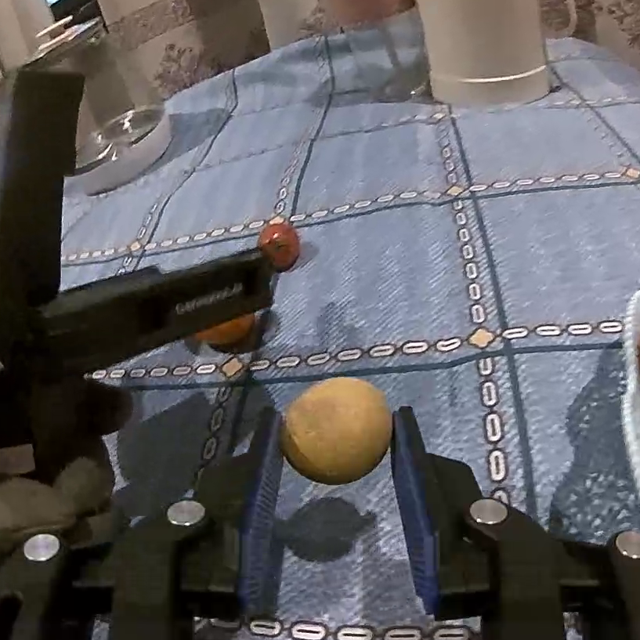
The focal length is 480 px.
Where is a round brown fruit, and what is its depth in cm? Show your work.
Pixel: (335, 430)
Edge pixels: (281, 430), (391, 430)
Span in the image = 391 - 281 = 110 px
True span: about 2.6 cm
Depth = focal length * true span / span in the image = 480 * 2.6 / 110 = 11.3 cm
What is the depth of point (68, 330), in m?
0.120
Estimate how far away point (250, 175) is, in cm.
40.1
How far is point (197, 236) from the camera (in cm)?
35.7
